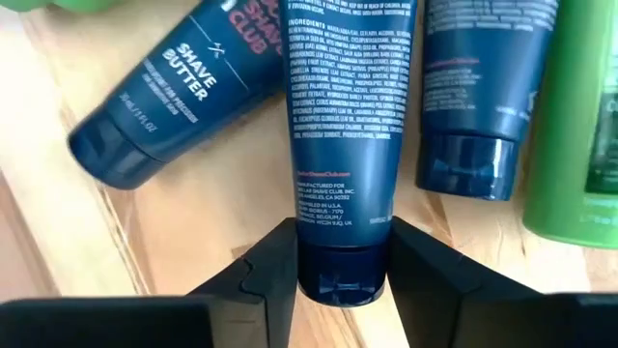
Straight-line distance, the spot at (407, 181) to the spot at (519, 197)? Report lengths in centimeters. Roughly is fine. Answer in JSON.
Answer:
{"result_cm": 4}
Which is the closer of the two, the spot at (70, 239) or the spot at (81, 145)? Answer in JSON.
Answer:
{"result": "spot at (81, 145)"}
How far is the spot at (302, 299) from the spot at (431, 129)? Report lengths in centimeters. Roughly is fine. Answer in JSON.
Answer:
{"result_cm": 8}
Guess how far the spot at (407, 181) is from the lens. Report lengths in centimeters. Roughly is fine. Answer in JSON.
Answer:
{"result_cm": 12}
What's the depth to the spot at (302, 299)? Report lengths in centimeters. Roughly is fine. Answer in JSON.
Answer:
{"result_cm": 13}
